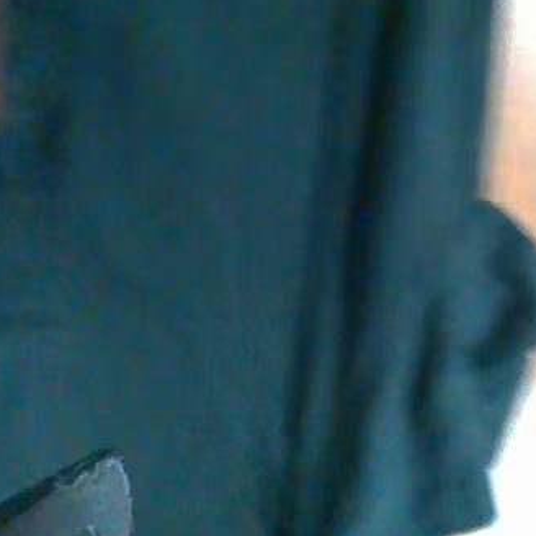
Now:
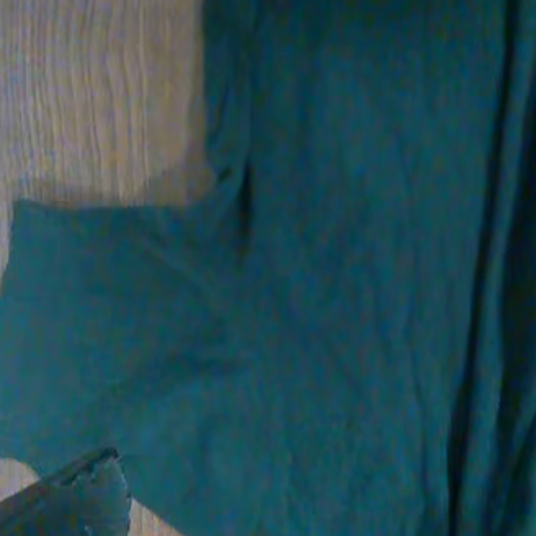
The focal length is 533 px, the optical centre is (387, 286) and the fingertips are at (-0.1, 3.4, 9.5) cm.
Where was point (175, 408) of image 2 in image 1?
out of view
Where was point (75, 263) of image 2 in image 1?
out of view
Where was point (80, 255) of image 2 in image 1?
out of view
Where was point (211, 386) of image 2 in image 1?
[17, 346]
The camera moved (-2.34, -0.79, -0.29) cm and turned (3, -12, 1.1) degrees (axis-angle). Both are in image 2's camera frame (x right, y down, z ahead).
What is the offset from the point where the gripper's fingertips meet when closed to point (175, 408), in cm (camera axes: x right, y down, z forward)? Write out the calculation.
Same point in image 1: out of view, so can't triangulate
Estimated depth: about 25.7 cm
Right of the camera = (x - centre x) * depth / focal length = (175 - 387) * 25.7 / 533 = -10.2 cm
Down from the camera = (y - centre y) * depth / focal length = (408 - 286) * 25.7 / 533 = 5.9 cm
From the fingertips = (right, down, depth) - fingertips = (-10.2, 5.9, 25.7) - (-0.1, 3.4, 9.5) = (-10.1, 2.5, 16.2) cm
Is that point where the fingertips would close? no
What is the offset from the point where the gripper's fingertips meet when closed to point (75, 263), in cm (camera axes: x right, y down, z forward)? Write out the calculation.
Same point in image 1: out of view, so can't triangulate
Estimated depth: about 24.7 cm
Right of the camera = (x - centre x) * depth / focal length = (75 - 387) * 24.7 / 533 = -14.5 cm
Down from the camera = (y - centre y) * depth / focal length = (263 - 286) * 24.7 / 533 = -1.1 cm
From the fingertips = (right, down, depth) - fingertips = (-14.5, -1.1, 24.7) - (-0.1, 3.4, 9.5) = (-14.4, -4.5, 15.2) cm
Is that point where the fingertips would close? no
